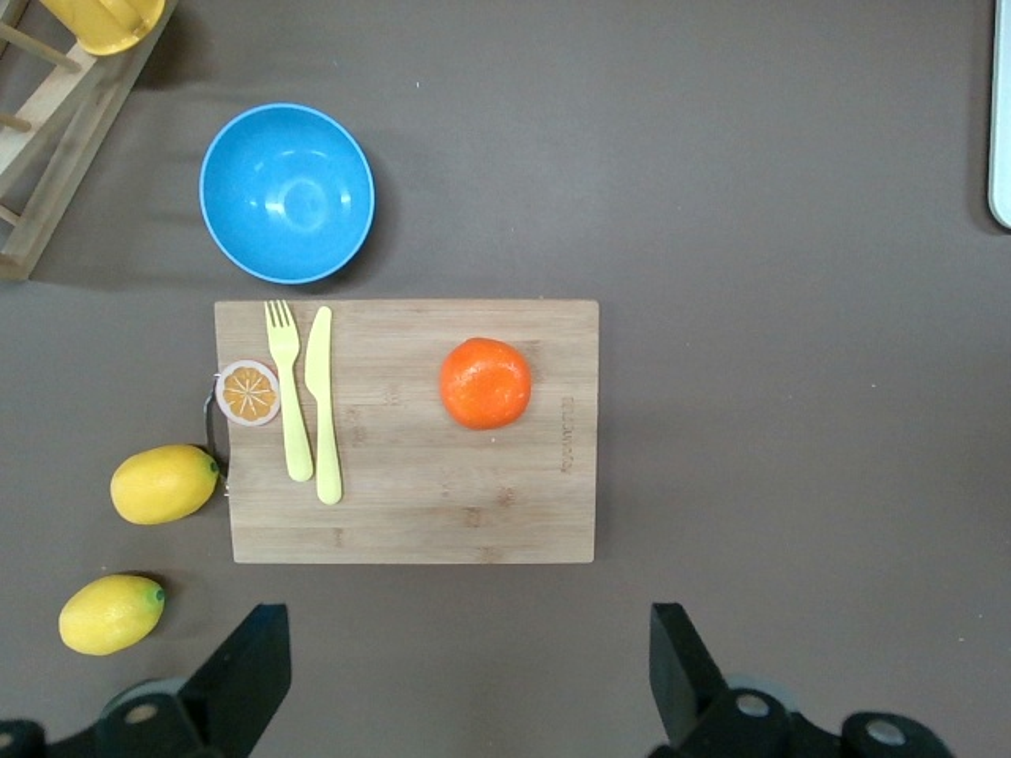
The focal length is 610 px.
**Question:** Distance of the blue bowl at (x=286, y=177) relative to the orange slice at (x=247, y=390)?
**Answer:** approximately 18 cm

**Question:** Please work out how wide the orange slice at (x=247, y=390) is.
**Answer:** approximately 6 cm

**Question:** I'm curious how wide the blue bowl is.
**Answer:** approximately 13 cm

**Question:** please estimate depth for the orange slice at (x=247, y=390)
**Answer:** approximately 53 cm

